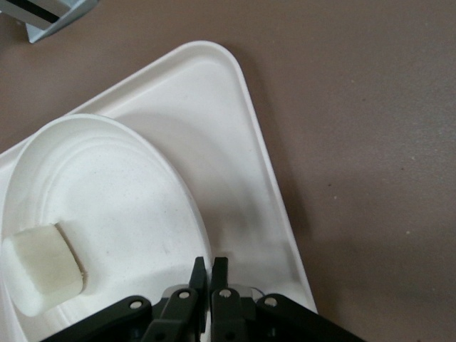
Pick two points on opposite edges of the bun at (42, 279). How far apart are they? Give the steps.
Actual span ≈ 5.8 cm
Opposite edges: (19, 232), (56, 305)
Apparent span = √((56 - 19)² + (305 - 232)²) = 82 px
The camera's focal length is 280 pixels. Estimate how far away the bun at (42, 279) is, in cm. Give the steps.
Distance from the camera = focal length · actual span / apparent span = 280 · 5.8 / 82 = 19.8 cm
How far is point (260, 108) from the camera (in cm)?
16.5
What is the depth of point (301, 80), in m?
0.156
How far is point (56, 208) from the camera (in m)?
0.218
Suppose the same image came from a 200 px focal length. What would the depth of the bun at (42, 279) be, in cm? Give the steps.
Distance from the camera = focal length · actual span / apparent span = 200 · 5.8 / 82 = 14.1 cm
